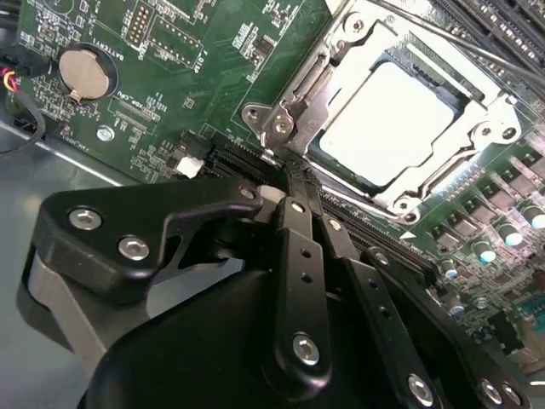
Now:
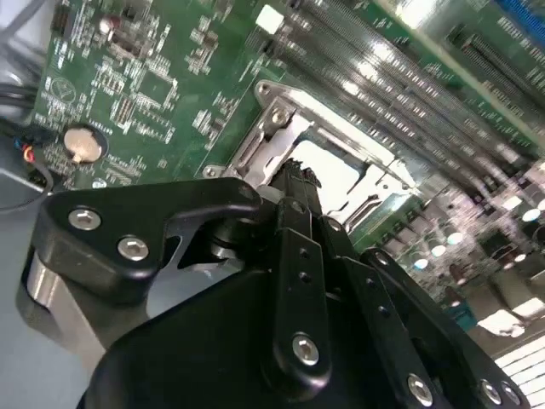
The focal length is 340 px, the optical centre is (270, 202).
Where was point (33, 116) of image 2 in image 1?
[18, 35]
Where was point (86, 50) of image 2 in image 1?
out of view
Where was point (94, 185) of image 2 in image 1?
[98, 134]
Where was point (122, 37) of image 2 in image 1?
out of view
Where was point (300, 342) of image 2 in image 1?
on the gripper
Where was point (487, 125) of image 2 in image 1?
out of view
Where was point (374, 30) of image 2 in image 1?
out of view
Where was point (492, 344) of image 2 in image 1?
out of view
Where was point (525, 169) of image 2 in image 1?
out of view
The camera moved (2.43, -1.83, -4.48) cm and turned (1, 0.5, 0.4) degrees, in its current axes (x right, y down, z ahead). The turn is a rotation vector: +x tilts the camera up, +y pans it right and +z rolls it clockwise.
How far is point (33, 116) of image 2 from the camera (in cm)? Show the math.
In image 1: (18, 35)
Lens distortion: small
With the camera's turn undone = (18, 35) rotated by (-1, -0.5, -0.4) degrees = (14, 43)
Disparity in y = 43 − 116 = -73 px
Pixels from centre = 43 − 202 = -159 px
Depth = (focal length × move down − pixels from centre × move ahead) ÷ disparity = (340 × (-1.83) − (-159) × (-4.48)) ÷ (-73) = (-622.2 − 712.32) ÷ (-73) = -1334.52 ÷ (-73) = 18.3 cm
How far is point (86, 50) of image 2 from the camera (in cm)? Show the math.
In image 1: out of view, so can't triangulate
Depth by eye ≈ 15.8 cm
